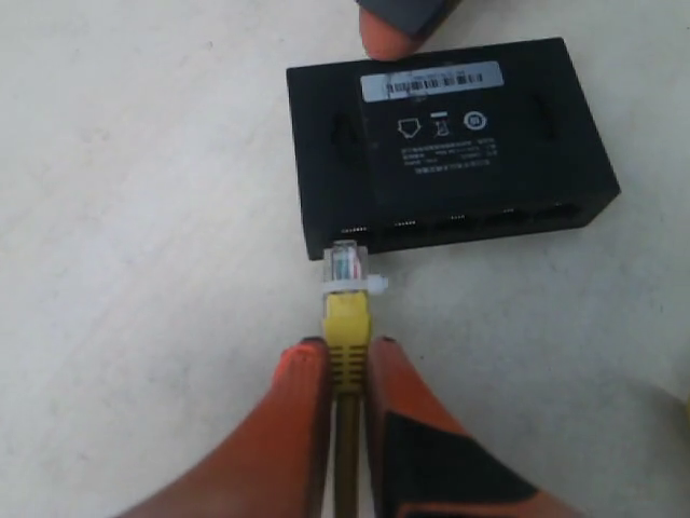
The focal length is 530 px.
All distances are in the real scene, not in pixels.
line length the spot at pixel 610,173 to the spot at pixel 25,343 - 16.2 centimetres
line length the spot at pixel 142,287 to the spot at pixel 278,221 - 4.3 centimetres
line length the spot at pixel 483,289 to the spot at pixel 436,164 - 3.9 centimetres
